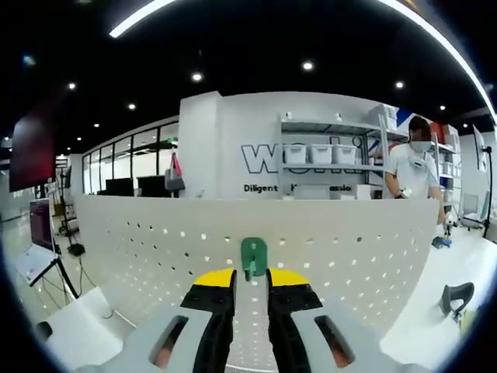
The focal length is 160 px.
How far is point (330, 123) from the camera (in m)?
1.836
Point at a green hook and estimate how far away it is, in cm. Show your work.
Pixel: (253, 256)
Edges: (241, 259), (267, 259)
Apparent size = 267 - 241 = 26 px
Physical size ≈ 2.5 cm
Depth = focal length × physical size / apparent size = 160 × 2.5 / 26 = 15.4 cm
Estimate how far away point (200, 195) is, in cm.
246.2
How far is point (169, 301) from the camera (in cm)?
18.9
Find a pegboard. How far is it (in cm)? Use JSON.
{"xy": [349, 256], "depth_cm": 13.4}
